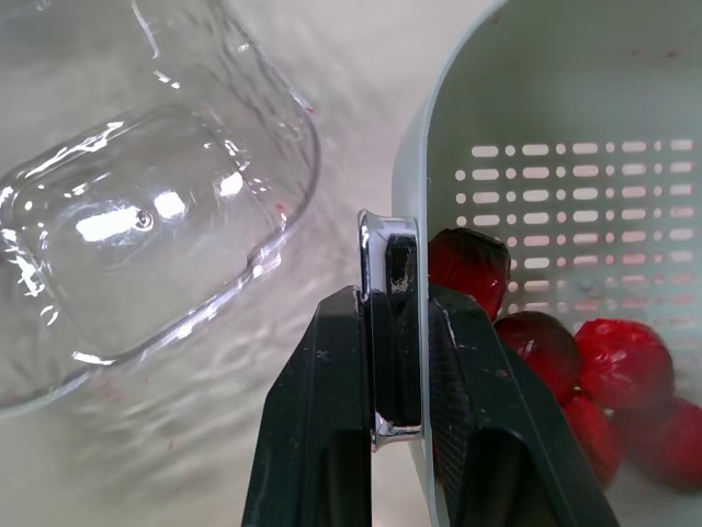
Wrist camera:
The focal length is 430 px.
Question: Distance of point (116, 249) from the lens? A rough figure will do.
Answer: 202 millimetres

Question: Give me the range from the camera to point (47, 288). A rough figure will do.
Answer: 194 millimetres

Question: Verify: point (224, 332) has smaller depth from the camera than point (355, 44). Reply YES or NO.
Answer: YES

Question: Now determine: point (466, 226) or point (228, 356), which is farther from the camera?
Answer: point (228, 356)

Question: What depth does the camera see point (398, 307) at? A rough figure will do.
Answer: 77 millimetres

